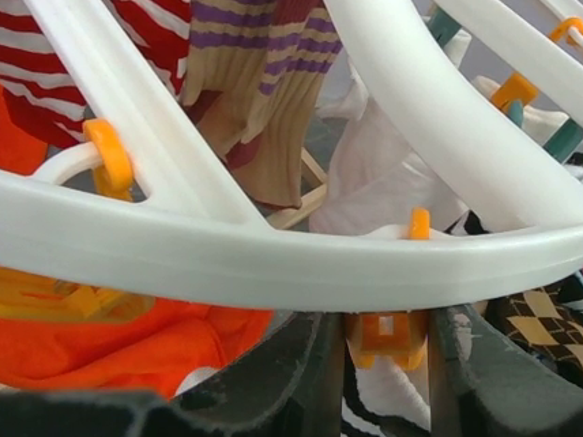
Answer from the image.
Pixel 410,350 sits 12 cm from the camera.
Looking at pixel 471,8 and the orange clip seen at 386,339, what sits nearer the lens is the orange clip seen at 386,339.
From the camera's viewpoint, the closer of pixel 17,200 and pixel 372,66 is pixel 17,200.
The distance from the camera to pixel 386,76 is 15 cm.
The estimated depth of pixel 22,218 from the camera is 9 cm.
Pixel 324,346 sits 10 cm from the camera.
